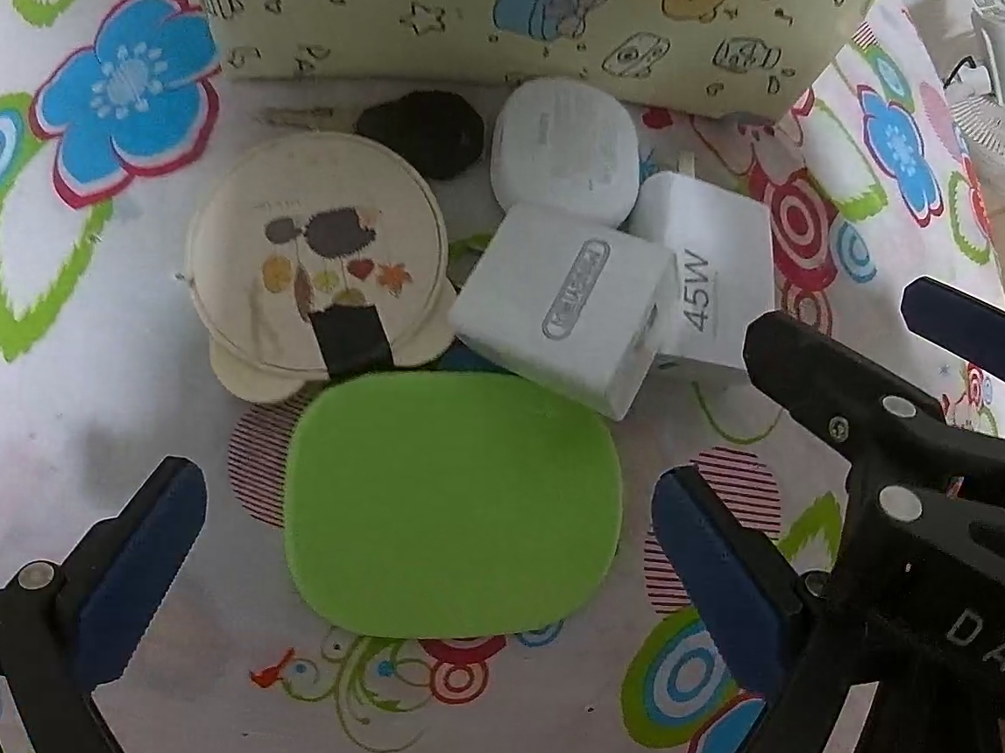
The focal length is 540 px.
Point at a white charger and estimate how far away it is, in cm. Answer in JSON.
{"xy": [562, 299], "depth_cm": 11.9}
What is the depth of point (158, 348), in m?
0.141
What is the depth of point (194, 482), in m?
0.100
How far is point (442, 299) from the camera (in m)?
0.145
